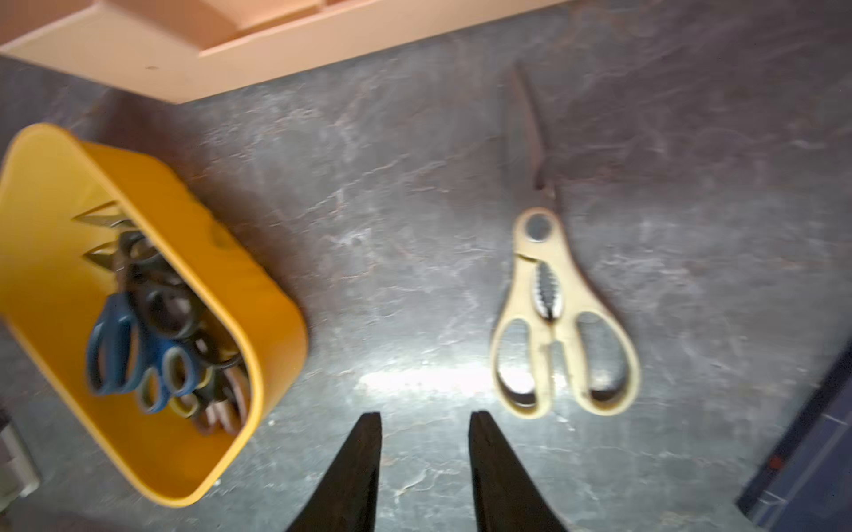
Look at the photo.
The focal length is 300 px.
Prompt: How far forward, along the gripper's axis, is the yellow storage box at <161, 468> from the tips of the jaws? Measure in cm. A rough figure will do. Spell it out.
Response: Seven centimetres.

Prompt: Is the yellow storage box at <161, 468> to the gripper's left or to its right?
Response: Left.

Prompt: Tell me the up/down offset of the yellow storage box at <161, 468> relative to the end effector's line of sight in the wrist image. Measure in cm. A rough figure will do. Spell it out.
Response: Fourteen centimetres down.

